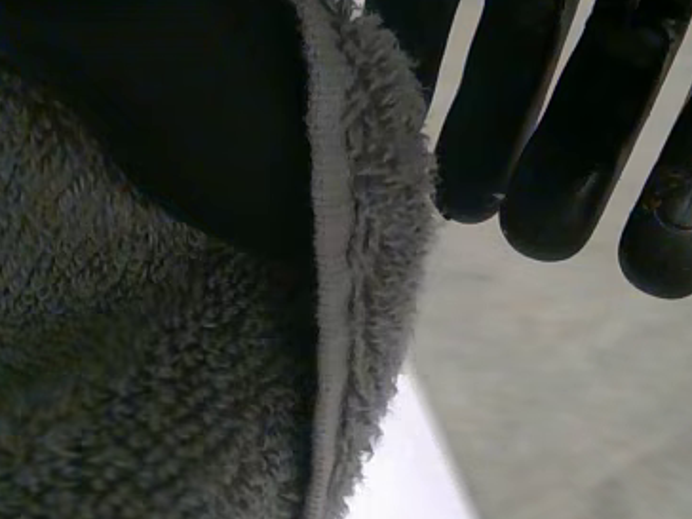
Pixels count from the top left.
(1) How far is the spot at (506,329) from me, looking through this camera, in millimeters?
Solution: That's 661 mm.
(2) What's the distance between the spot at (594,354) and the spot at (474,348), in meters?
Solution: roughly 0.113 m
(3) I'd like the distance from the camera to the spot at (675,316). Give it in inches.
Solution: 22.5 in, roughly.
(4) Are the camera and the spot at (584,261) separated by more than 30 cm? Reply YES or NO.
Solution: YES
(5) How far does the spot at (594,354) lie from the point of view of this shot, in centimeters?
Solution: About 60.3 cm from the camera.
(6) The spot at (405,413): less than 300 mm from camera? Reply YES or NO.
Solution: NO
